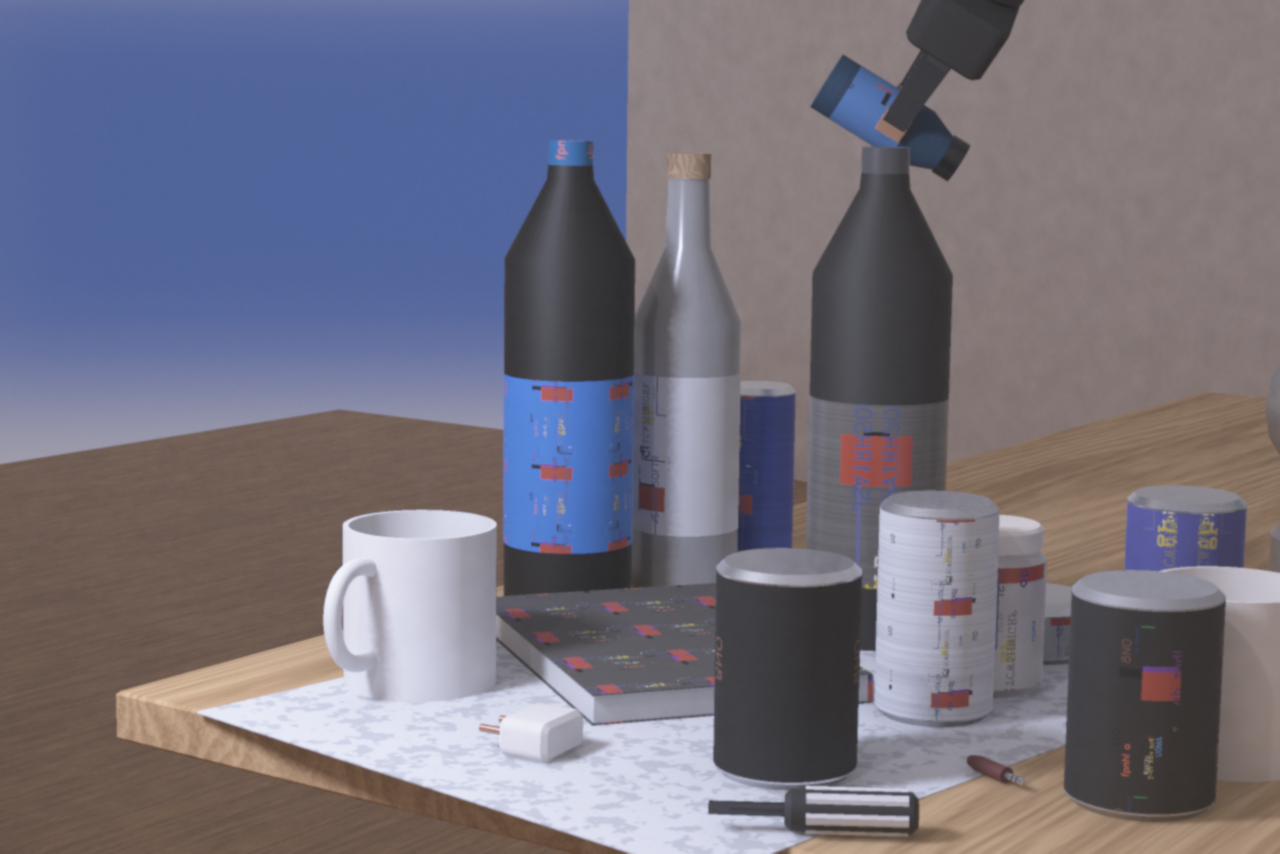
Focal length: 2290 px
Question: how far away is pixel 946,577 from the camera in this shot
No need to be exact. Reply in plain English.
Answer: In camera coordinates, pixel 946,577 has a depth of 1.2 m.

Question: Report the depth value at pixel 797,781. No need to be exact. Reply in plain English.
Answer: The distance between the lens and pixel 797,781 is 1.1 m.

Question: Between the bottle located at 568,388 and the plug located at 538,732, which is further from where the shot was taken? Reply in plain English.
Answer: In this photo, of the plug located at 538,732 and the bottle located at 568,388, the more distant one is the bottle.

